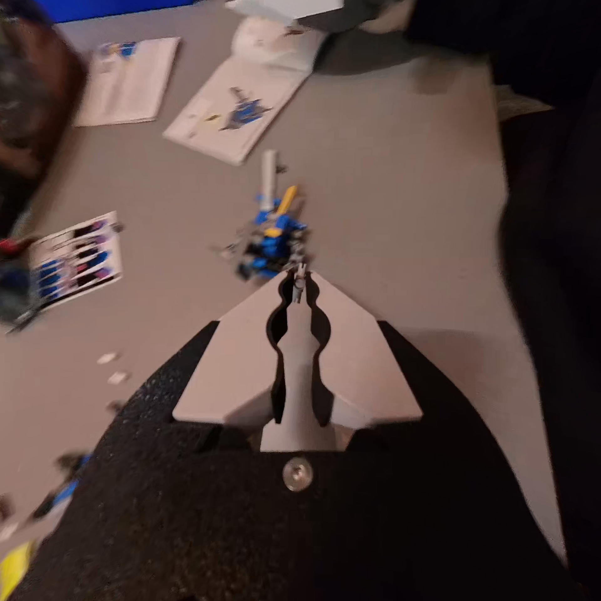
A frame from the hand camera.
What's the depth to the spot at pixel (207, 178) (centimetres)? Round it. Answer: 25
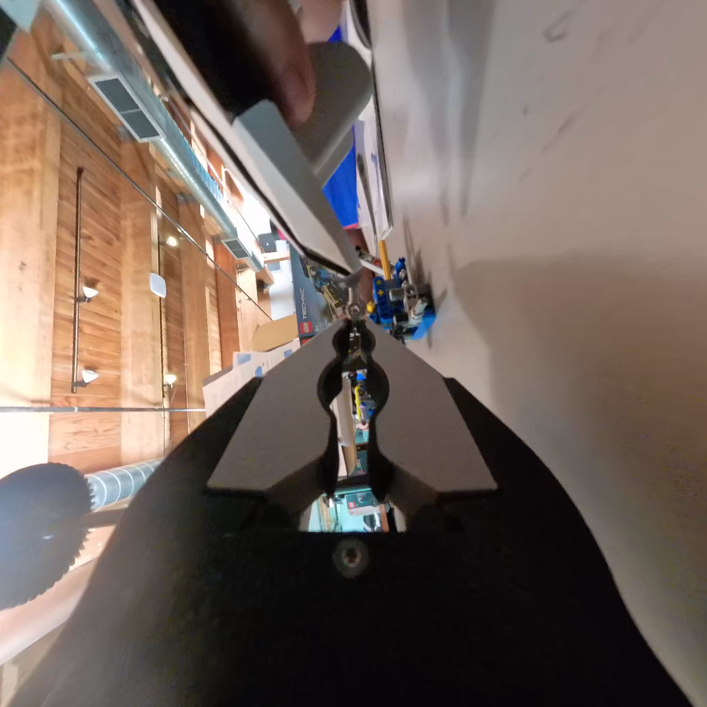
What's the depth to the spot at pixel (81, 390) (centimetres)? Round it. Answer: 285
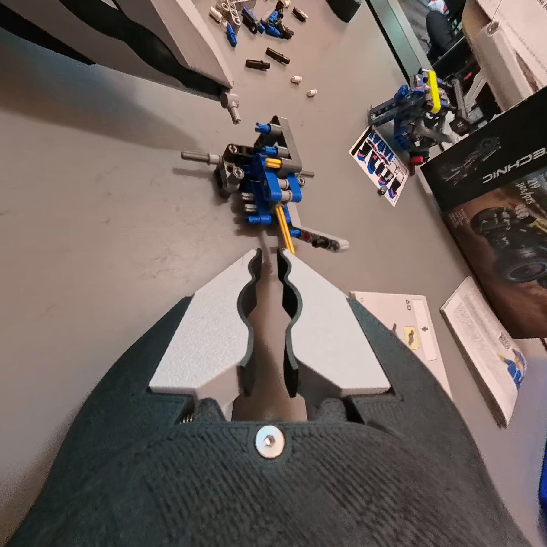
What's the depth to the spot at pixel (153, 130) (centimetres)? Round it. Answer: 15
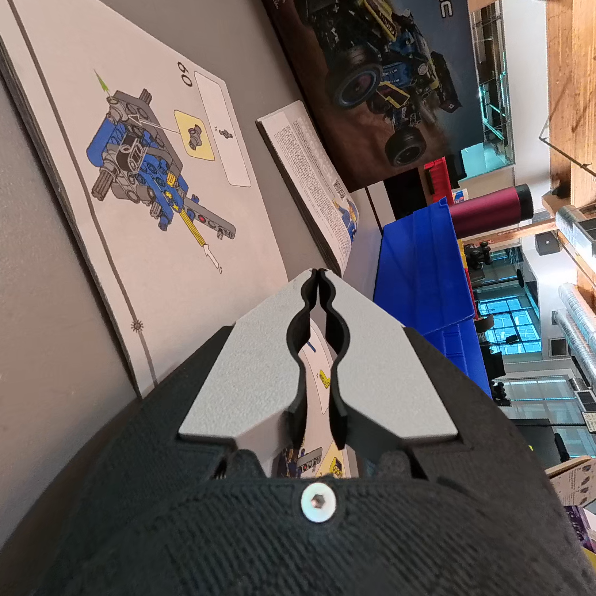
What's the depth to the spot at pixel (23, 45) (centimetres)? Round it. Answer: 9
